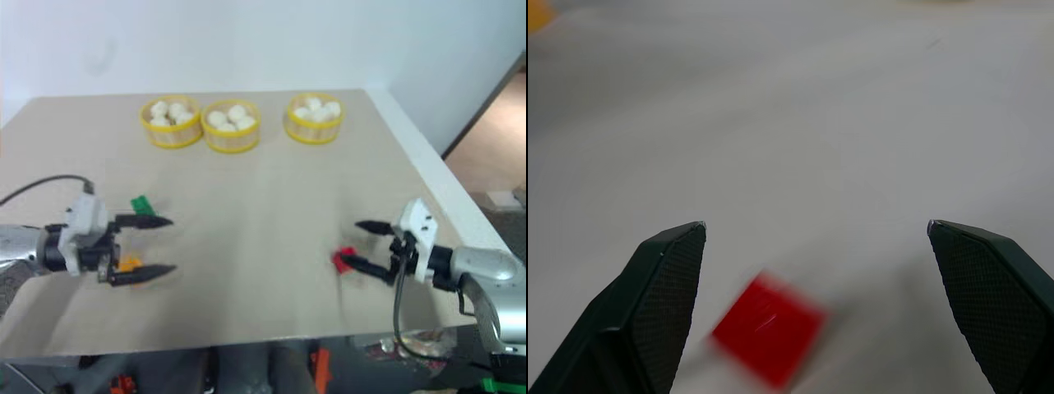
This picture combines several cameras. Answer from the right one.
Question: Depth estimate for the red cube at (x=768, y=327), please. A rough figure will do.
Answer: Looks like 10 centimetres.

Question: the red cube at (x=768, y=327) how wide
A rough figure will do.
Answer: I'd put it at 3 centimetres.

